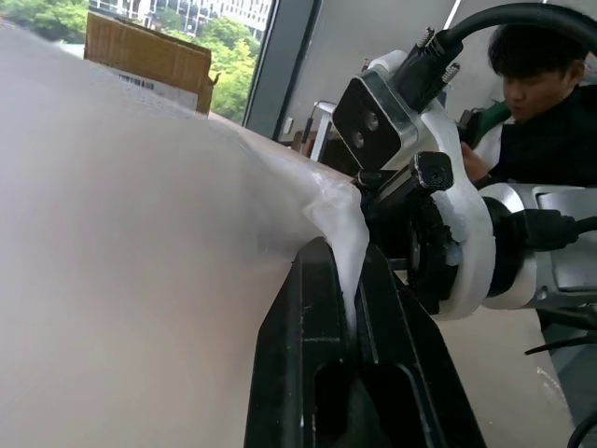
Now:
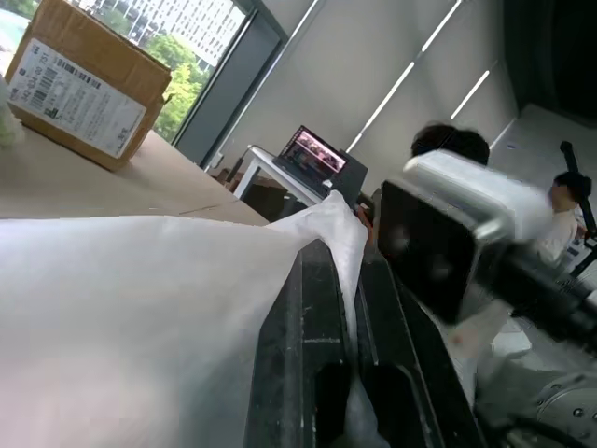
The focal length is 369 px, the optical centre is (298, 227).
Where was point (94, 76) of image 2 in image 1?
[146, 78]
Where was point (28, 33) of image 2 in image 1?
[85, 57]
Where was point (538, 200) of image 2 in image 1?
moved
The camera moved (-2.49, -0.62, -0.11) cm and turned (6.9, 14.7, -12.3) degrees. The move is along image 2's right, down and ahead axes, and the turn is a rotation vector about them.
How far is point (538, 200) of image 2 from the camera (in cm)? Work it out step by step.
In image 1: it moved, so can't triangulate
Estimated depth ≈ 9.2 cm
